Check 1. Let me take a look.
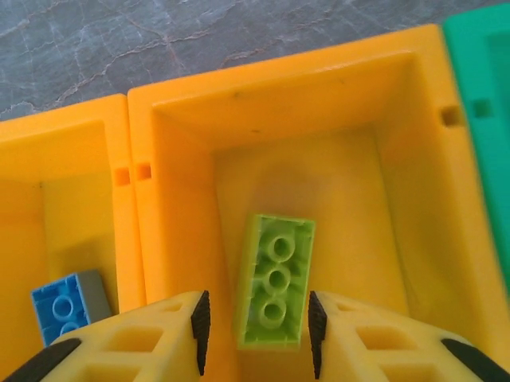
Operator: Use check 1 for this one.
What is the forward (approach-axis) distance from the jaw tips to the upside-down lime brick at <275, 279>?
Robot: 5cm
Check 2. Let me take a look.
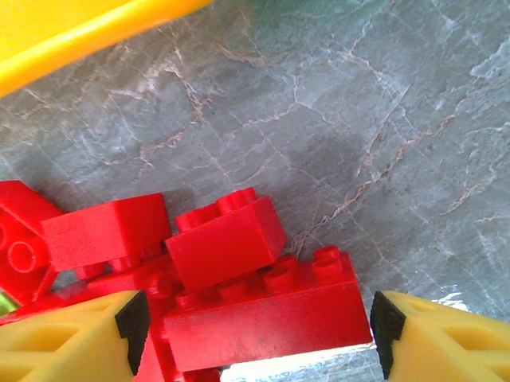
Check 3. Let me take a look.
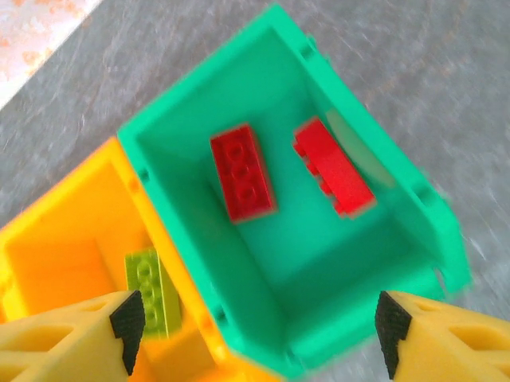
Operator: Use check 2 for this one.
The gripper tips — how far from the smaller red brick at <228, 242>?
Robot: 2cm
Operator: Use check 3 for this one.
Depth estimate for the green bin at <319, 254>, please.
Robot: 22cm
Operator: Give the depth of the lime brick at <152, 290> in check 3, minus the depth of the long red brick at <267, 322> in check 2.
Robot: 14cm
